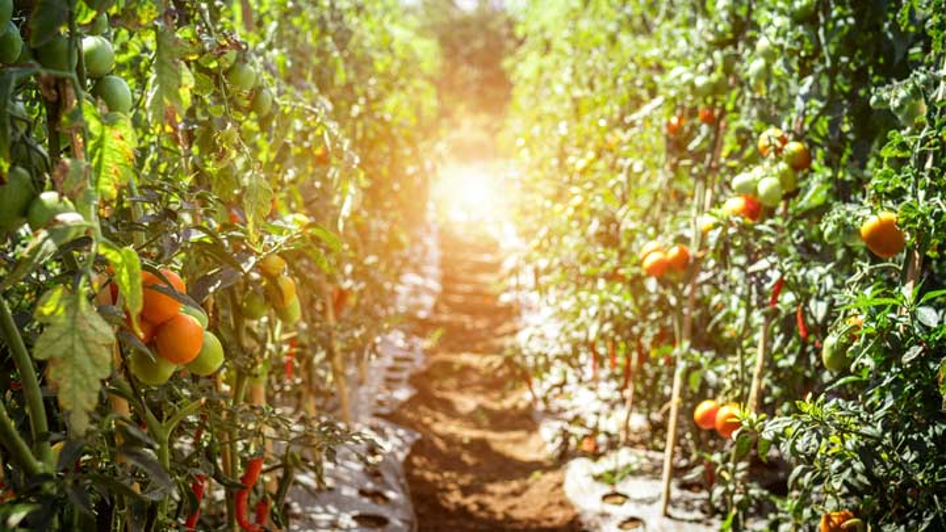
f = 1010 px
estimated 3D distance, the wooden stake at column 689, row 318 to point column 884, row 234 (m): 0.97
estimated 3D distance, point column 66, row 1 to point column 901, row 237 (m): 1.72
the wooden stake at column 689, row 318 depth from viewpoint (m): 3.11
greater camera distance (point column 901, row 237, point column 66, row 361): point column 901, row 237
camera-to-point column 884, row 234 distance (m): 2.20
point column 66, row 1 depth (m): 1.48
